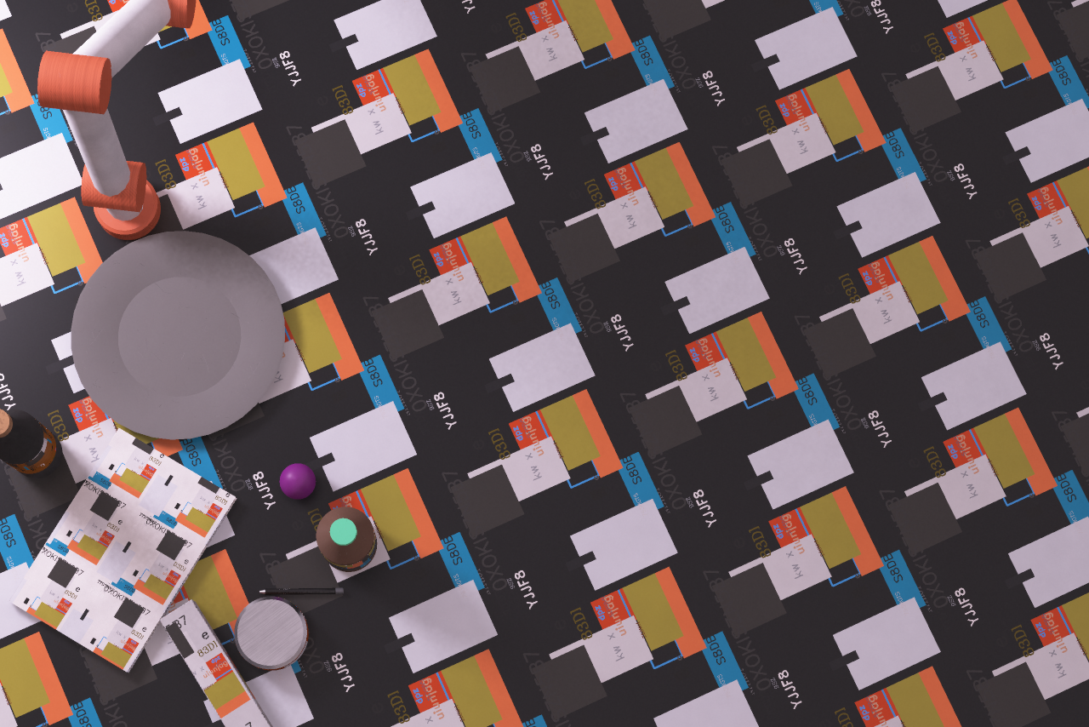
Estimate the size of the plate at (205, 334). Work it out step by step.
True span ≈ 25.6 cm
Edge pixels: (71, 334), (284, 334)
Span in pixels = 284 - 71 = 213 px
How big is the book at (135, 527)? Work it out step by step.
True span ≈ 23.8 cm
Edge pixels: (69, 636), (176, 462)
Span in pixels = √((176 - 69)² + (636 - 462)²) = 204 px
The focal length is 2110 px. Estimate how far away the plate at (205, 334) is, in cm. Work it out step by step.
Distance = focal length × true span / span in pixels = 2110 × 25.6 / 213 = 253.6 cm
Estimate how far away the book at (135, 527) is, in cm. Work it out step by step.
Distance = focal length × true span / span in pixels = 2110 × 23.8 / 204 = 246.2 cm
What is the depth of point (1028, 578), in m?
2.545
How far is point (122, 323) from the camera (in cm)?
255.8
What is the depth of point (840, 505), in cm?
255.3
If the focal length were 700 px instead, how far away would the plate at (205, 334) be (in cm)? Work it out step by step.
Distance = focal length × true span / span in pixels = 700 × 25.6 / 213 = 84.1 cm
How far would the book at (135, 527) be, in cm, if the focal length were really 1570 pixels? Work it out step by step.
Distance = focal length × true span / span in pixels = 1570 × 23.8 / 204 = 183.2 cm
